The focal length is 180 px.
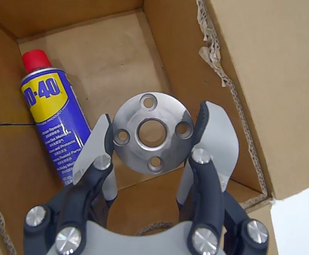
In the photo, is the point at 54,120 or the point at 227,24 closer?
the point at 227,24

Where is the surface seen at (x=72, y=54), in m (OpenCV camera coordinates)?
(-0.134, -0.118, 0.277)

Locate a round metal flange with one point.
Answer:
[153,138]

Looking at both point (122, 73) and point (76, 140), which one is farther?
point (122, 73)

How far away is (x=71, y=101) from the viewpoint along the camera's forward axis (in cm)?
23.2

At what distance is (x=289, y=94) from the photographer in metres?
0.170

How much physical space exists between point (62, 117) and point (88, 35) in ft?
0.494

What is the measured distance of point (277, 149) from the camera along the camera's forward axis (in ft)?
0.568

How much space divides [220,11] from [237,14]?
0.053 feet

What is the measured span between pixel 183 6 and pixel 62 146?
0.722 ft

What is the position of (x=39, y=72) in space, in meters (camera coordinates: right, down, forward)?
(-0.147, -0.069, 0.214)

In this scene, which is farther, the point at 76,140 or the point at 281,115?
the point at 76,140

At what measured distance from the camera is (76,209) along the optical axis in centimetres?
6.8

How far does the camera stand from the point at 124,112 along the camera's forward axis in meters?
0.115

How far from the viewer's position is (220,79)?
0.179m

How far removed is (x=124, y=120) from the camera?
11.5cm

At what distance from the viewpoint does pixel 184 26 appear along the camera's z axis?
0.208 metres
